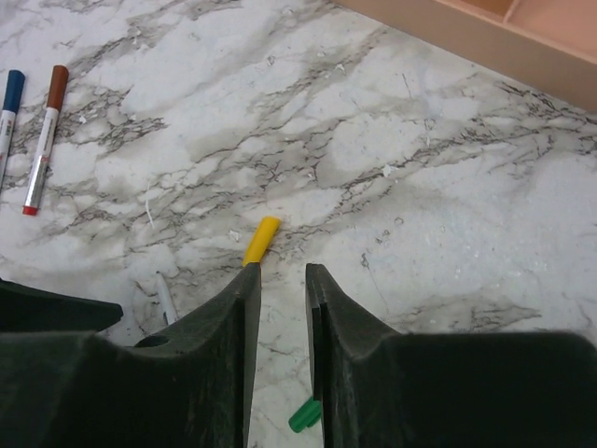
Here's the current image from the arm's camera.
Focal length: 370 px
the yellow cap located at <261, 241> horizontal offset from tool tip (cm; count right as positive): -1.9
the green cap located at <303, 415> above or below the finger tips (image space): below
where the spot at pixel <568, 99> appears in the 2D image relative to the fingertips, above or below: above
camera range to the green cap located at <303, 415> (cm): 23.8
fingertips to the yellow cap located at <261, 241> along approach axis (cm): 7.8
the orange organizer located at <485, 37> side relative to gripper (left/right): right
